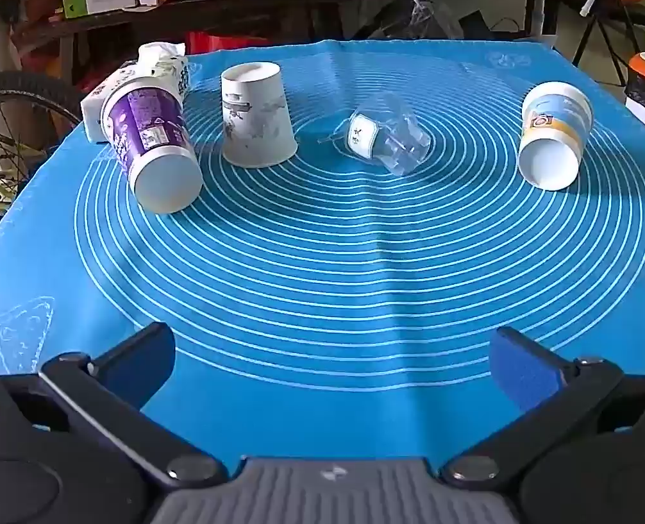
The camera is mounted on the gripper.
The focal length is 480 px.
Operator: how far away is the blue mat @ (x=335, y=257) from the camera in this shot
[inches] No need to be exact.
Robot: 12 inches.
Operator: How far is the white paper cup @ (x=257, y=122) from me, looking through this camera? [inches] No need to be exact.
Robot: 15 inches.
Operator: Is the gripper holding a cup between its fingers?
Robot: No, it's empty.
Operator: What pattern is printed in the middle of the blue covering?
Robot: It has thin white rings, one inside another.
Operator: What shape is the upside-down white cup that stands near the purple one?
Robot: It is a tapered cylinder that is narrower at the top.
